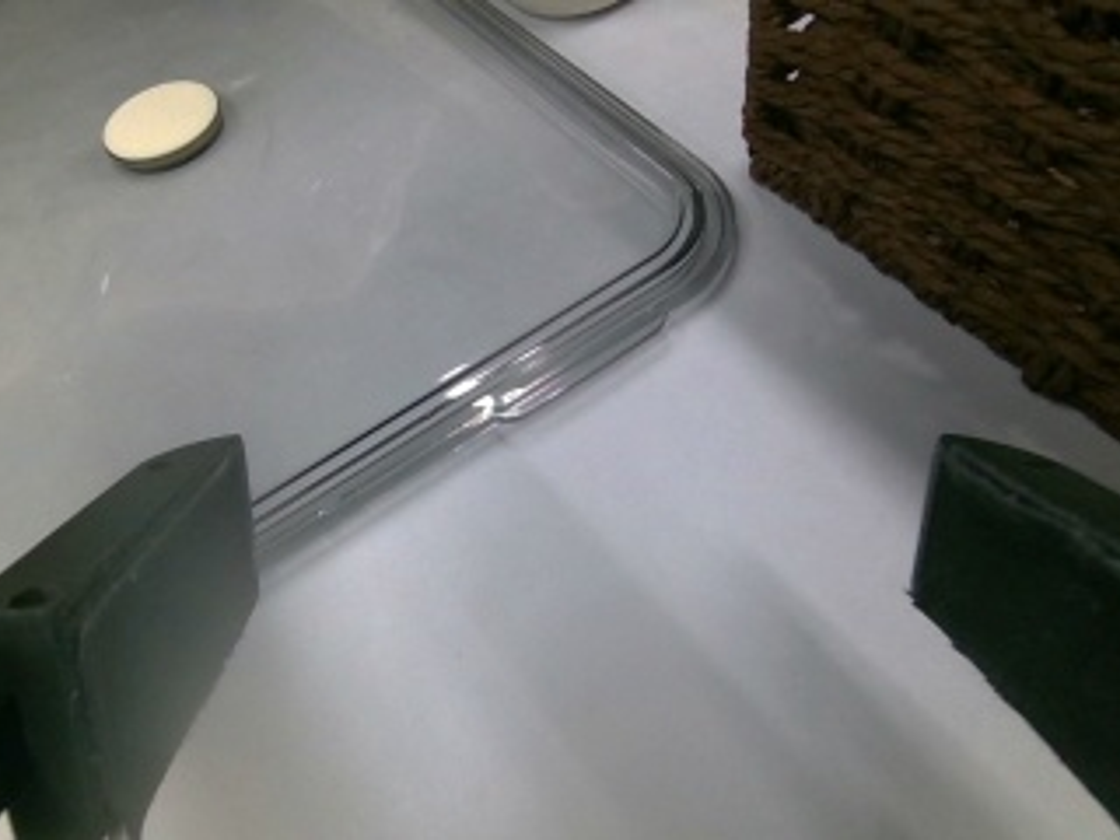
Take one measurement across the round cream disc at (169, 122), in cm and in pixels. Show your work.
Real size ≈ 3.4 cm
Endpoints: (109, 153), (215, 100)
Size in the image = √((215 - 109)² + (153 - 100)²) = 119 px
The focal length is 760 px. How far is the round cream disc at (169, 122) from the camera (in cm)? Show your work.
Distance from the camera = focal length × real size / size in the image = 760 × 3.4 / 119 = 21.7 cm
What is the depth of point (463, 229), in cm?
18.7
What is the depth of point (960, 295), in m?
0.14
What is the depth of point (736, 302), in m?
0.16
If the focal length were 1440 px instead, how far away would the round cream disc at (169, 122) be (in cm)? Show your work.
Distance from the camera = focal length × real size / size in the image = 1440 × 3.4 / 119 = 41.1 cm
